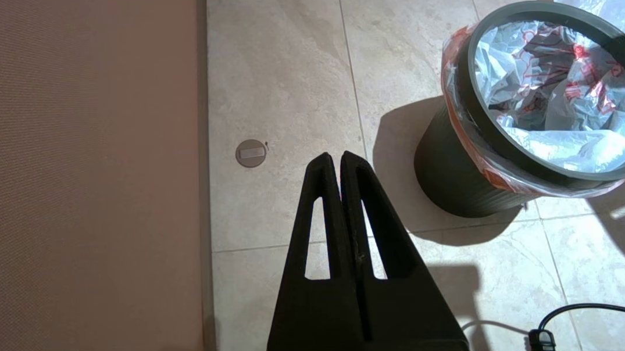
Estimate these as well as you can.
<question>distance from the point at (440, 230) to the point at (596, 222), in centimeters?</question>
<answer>approx. 29.4 centimeters</answer>
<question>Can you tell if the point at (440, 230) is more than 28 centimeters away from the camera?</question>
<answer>yes</answer>
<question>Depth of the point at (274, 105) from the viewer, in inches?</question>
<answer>approx. 30.5 inches</answer>
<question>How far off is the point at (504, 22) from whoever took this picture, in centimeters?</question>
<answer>approx. 49.8 centimeters</answer>
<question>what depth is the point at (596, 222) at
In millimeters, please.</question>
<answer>approx. 705 millimeters</answer>
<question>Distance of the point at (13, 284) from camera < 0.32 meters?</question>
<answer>yes</answer>
